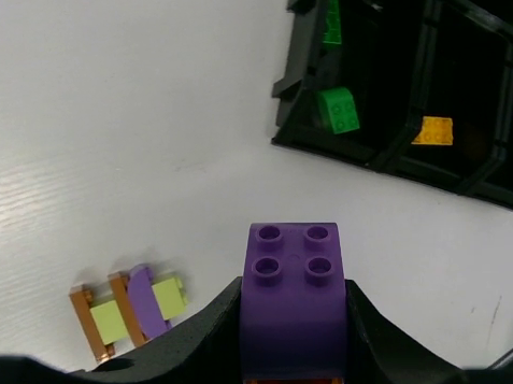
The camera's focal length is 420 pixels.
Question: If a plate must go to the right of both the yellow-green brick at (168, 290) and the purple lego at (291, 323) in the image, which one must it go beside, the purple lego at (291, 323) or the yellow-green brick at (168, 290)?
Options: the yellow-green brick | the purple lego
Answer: the purple lego

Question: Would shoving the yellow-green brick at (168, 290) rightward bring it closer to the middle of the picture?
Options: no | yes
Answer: yes

